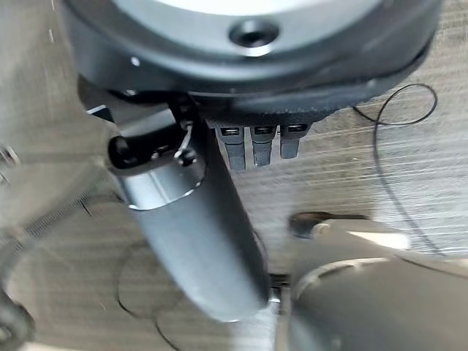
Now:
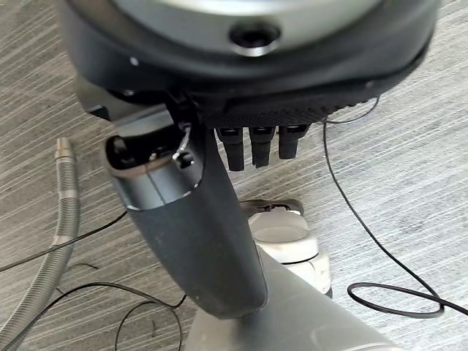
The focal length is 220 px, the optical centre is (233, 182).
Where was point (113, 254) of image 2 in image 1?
hidden
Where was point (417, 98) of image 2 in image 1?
[456, 143]
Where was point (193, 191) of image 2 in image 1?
on the gripper
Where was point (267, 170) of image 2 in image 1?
[289, 164]
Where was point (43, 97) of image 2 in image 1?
hidden
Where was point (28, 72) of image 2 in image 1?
hidden
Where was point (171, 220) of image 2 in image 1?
on the gripper
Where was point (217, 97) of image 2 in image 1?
on the gripper
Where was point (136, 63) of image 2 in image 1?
on the gripper
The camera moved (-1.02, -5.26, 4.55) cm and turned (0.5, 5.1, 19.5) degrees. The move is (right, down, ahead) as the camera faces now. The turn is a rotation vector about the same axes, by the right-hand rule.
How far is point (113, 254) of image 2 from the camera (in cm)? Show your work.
In image 1: hidden, so can't triangulate
Depth ~ 60.7 cm
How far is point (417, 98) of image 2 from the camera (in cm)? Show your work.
In image 1: (456, 143)
Lens distortion: small
Without the rotation = (456, 143) rotated by (-0.5, -5.1, -19.5) degrees = (397, 84)
Shift in x = 397 - 417 = -20 px
Pixels from centre = 397 - 233 = 164 px
Depth = (focal length * move right - pixels from centre * move ahead) / shift = (220 * (-1.02) - 164 * 4.55) / (-20) = (-224.4 - 746.2) / (-20) = -970.6 / (-20) = 48.5 cm
